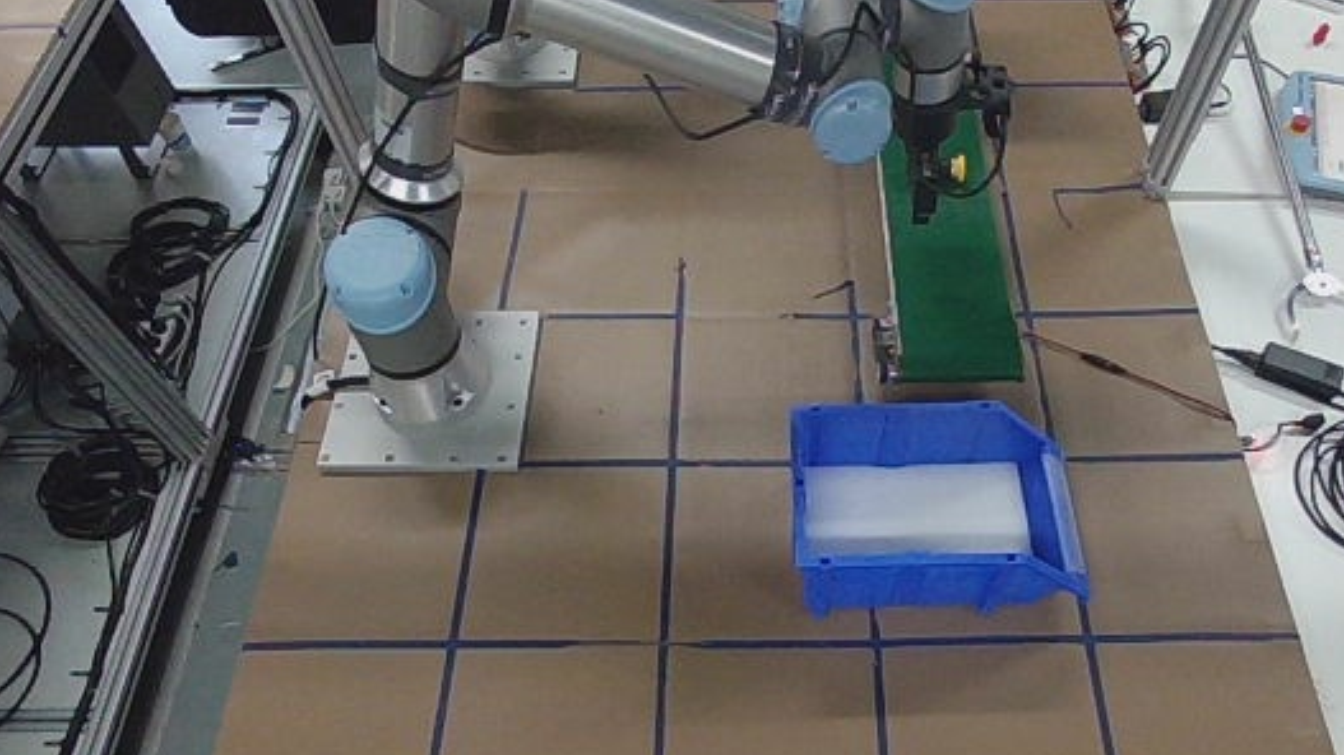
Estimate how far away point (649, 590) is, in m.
1.093
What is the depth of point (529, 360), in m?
1.253
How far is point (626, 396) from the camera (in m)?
1.234
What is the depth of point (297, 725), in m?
1.018
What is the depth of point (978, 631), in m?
1.066
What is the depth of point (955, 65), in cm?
98.2
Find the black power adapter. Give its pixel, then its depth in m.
(1289, 363), 1.324 m
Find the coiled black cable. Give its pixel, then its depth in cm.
(1329, 475), 124.3 cm
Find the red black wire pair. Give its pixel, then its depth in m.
(1108, 368), 1.244 m
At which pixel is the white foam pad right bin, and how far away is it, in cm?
(853, 508), 111.4 cm
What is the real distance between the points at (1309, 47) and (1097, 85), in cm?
48.9
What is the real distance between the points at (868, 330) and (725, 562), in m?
0.382
